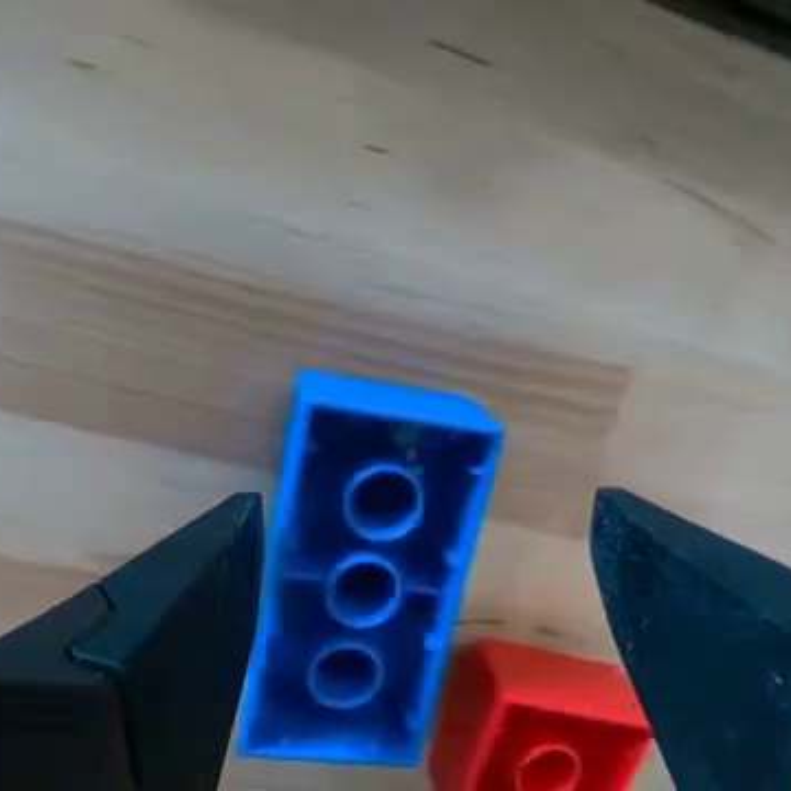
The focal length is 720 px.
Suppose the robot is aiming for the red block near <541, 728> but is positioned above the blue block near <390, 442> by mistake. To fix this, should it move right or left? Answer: Right
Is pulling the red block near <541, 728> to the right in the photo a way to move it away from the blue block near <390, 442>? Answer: Yes
